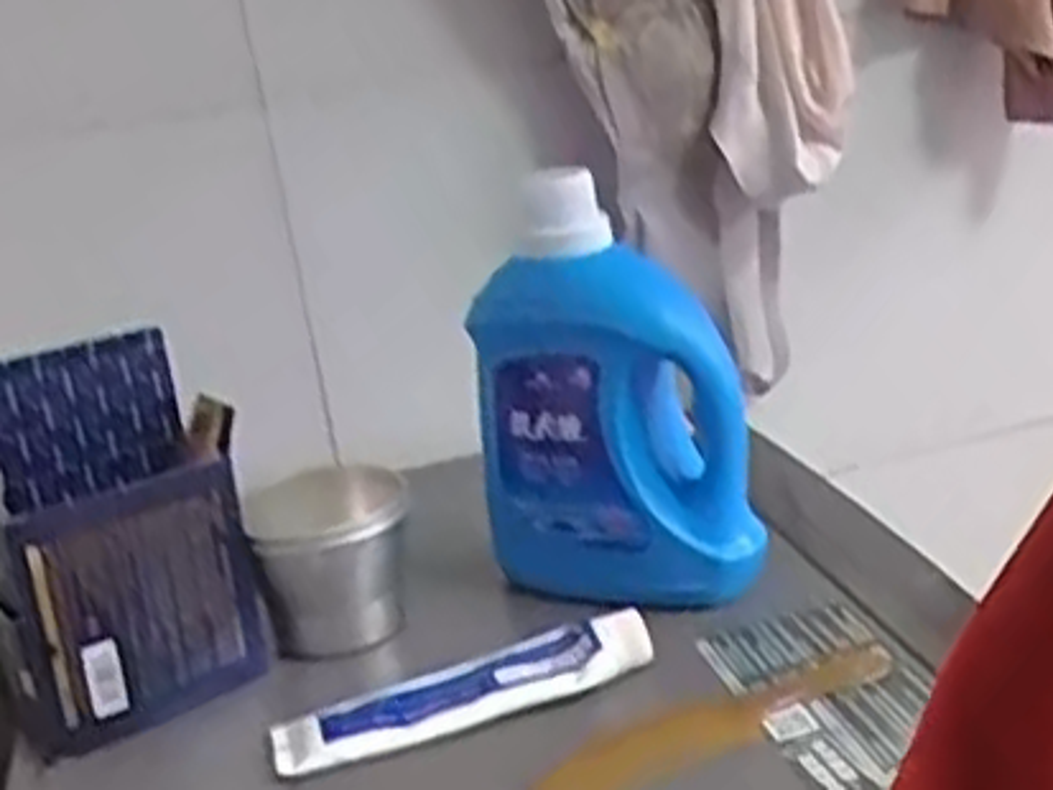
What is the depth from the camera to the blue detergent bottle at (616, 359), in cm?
84.3
